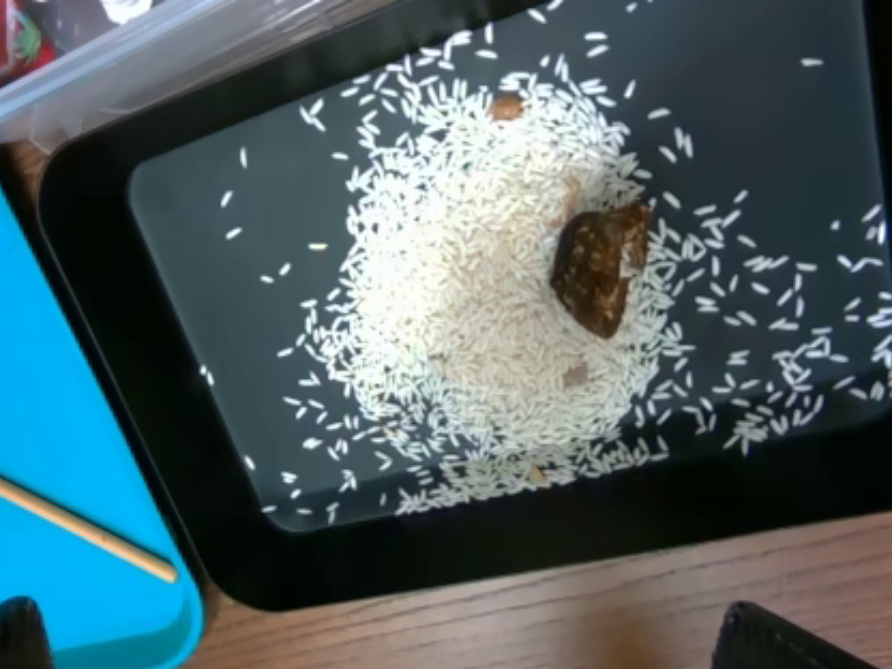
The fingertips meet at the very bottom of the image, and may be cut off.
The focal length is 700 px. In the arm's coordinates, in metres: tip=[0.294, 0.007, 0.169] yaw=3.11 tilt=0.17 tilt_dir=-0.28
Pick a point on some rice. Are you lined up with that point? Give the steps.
Rice: pixel (470, 322)
Going straight down, the gripper lands at: (458, 302)
Error right in the image ~ 0.004 m
Error up in the image ~ -0.007 m
Image right, in the arm's axes = (cos(yaw), sin(yaw)) = (cos(3.11), sin(3.11)) = (-1.000, 0.032)
Image up, in the arm's axes = (-sin(yaw), cos(yaw)) = (-0.032, -1.000)
Move = error right * image right + error up * image up = 0.004 * (-1.000, 0.032) + (-0.007) * (-0.032, -1.000) = (-0.004, 0.007) m
Target = tip + move = (0.294, 0.007) + (-0.004, 0.007) = (0.290, 0.014) m
Length of the move = sqrt((-0.004)**2 + 0.007**2) = 0.008 m
Lined up (within 0.02 m)? 0.008 < 0.02, so yes
